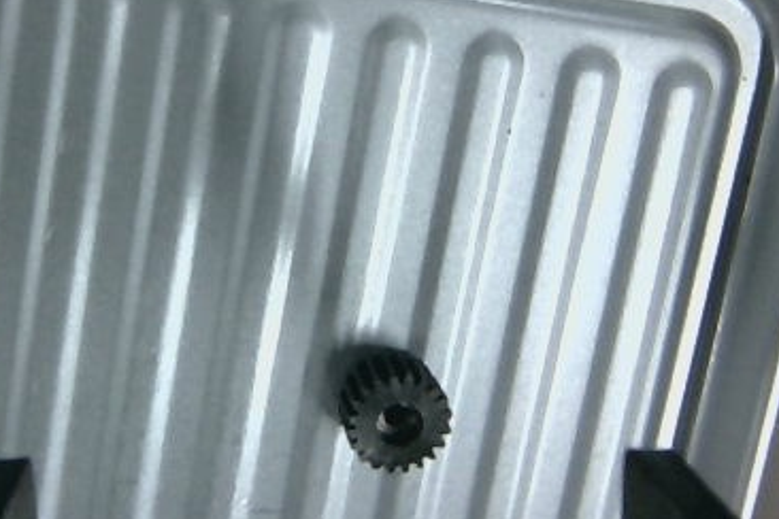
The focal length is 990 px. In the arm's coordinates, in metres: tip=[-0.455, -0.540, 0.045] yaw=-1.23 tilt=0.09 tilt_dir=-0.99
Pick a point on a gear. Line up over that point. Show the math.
Gear: pixel (394, 405)
Where the gripper would land: (287, 381)
Error right in the image ≈ 0.020 m
Error up in the image ≈ -0.003 m
Image right, in the arm's axes = (cos(yaw), sin(yaw)) = (cos(-1.23), sin(-1.23)) = (0.334, -0.942)
Image up, in the arm's axes = (-sin(yaw), cos(yaw)) = (0.942, 0.334)
Move = error right * image right + error up * image up = 0.020 * (0.334, -0.942) + (-0.003) * (0.942, 0.334) = (0.004, -0.020) m
Goal = tip + move = (-0.455, -0.540) + (0.004, -0.020) = (-0.451, -0.560) m
Distance to move = sqrt(0.004^2 + (-0.020)^2) = 0.02040 m
Lined up before moving (within 0.02 m)? 0.02040 >= 0.02, so no
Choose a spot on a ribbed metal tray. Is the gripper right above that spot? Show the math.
Ribbed metal tray: pixel (175, 118)
Where the gripper would land: (287, 381)
Error right in the image ≈ -0.021 m
Error up in the image ≈ 0.055 m
Image right, in the arm's axes = (cos(yaw), sin(yaw)) = (cos(-1.23), sin(-1.23)) = (0.334, -0.942)
Image up, in the arm's axes = (-sin(yaw), cos(yaw)) = (0.942, 0.334)
Move = error right * image right + error up * image up = -0.021 * (0.334, -0.942) + 0.055 * (0.942, 0.334) = (0.045, 0.038) m
Goal = tip + move = (-0.455, -0.540) + (0.045, 0.038) = (-0.410, -0.502) m
Distance to move = sqrt(0.045^2 + 0.038^2) = 0.059 m
Lined up (within 0.02 m)? 0.059 >= 0.02, so no
